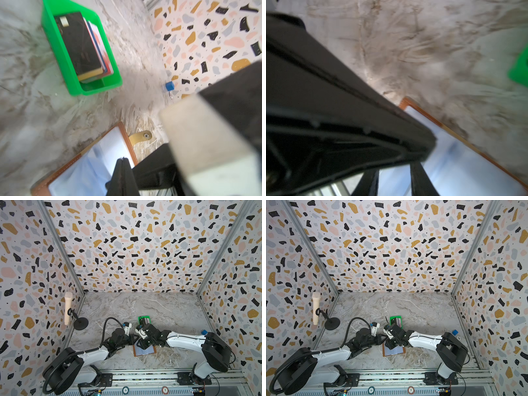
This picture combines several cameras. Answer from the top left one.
Q1. How far off is the surface at x=28, y=88 from whoever took this picture? [centimetres]
A1. About 12 centimetres

Q2. How far off is the blue cube located at x=169, y=85 from whoever took this picture? [centimetres]
A2. About 55 centimetres

Q3. How far off is the green tray located at x=76, y=81 from whoever took this picture? [centimetres]
A3. About 13 centimetres

Q4. How far off is the credit cards located at x=79, y=44 from whoever took this picture? [centimetres]
A4. About 16 centimetres

Q5. How far off is the surface at x=17, y=45 from whoever took this picture? [centimetres]
A5. About 12 centimetres

Q6. How far off is the card holder located at x=86, y=169 from whoever took this picture? [centimetres]
A6. About 15 centimetres

Q7. depth of the surface at x=47, y=142
[centimetres]
A7. About 12 centimetres

